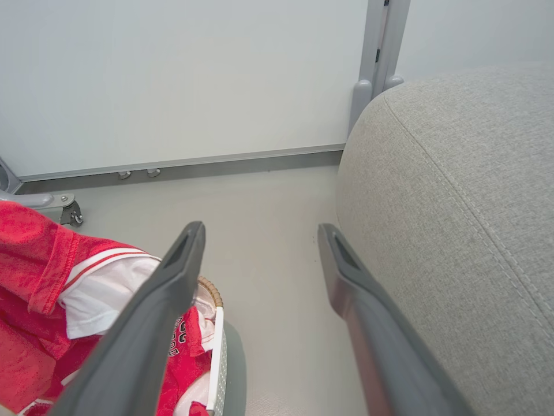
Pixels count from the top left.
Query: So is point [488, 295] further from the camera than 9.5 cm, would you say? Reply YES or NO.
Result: YES
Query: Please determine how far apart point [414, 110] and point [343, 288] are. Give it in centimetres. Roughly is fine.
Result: approx. 31 cm
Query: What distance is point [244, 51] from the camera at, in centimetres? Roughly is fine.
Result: approx. 57 cm
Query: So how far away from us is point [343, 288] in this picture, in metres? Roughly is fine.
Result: approx. 0.08 m
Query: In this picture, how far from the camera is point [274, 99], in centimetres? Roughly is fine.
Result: approx. 65 cm
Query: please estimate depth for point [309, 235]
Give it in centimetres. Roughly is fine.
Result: approx. 63 cm
